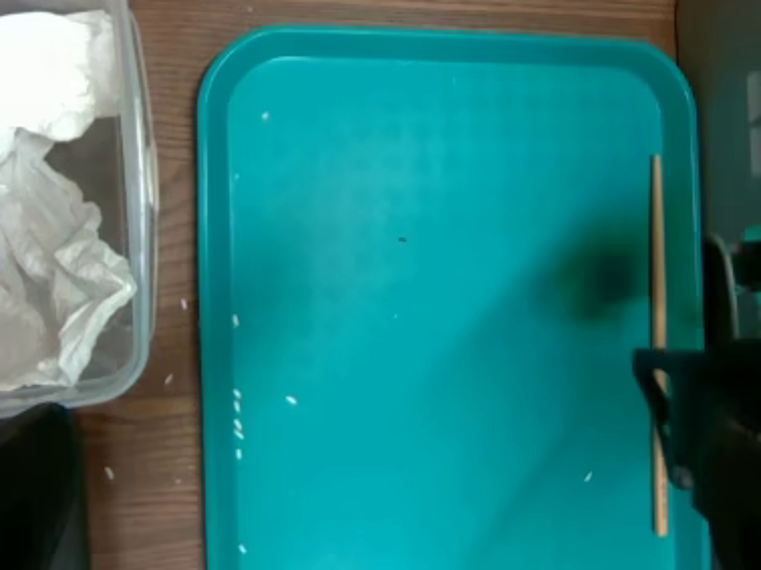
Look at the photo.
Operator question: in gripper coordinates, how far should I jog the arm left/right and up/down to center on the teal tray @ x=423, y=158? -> Right 1.8 cm, down 6.9 cm
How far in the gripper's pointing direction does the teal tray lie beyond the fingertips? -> 28.7 cm
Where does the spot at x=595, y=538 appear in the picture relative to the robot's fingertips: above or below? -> Below
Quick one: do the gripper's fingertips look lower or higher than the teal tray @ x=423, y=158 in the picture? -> Lower
